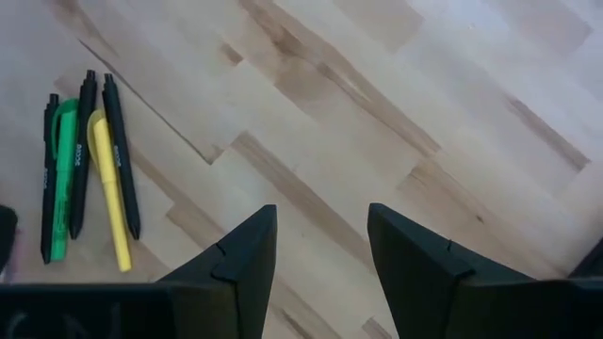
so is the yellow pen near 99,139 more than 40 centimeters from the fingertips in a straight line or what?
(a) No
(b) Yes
(a) No
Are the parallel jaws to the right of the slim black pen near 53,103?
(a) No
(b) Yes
(b) Yes
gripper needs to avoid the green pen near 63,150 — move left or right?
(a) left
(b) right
(b) right
